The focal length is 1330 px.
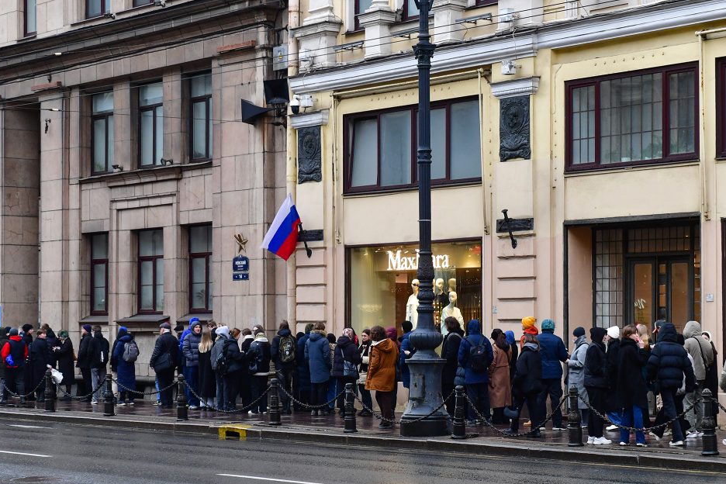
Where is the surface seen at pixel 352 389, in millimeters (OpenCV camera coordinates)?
(-171, 2418, 21833)

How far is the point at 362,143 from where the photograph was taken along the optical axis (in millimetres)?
28216

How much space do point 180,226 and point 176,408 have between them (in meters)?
6.37

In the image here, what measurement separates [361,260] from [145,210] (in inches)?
297

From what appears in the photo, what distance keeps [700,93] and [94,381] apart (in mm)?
15269

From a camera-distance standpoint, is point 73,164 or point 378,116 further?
point 73,164

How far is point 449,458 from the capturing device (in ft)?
61.3

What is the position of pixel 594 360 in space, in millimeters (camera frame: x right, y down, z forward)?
(3338, 1705, 19222)

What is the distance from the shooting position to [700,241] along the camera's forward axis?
890 inches

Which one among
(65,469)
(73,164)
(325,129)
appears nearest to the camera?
(65,469)

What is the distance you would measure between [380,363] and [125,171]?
1325cm

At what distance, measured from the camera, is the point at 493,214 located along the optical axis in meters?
25.3

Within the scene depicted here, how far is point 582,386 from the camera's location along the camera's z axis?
67.0ft

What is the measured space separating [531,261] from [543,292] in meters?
0.61

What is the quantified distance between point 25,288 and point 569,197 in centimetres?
1922

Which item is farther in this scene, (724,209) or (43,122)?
(43,122)

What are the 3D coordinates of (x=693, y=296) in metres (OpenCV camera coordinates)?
(5.71, 0.94, 23.01)

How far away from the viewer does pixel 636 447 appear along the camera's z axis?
1875cm

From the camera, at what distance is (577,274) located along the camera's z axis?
79.9 feet

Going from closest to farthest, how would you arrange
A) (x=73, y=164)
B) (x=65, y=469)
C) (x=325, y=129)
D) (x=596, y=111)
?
(x=65, y=469) → (x=596, y=111) → (x=325, y=129) → (x=73, y=164)

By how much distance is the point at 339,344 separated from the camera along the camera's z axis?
24.7 meters

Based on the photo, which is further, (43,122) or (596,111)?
(43,122)

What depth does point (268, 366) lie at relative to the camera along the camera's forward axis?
2618 centimetres
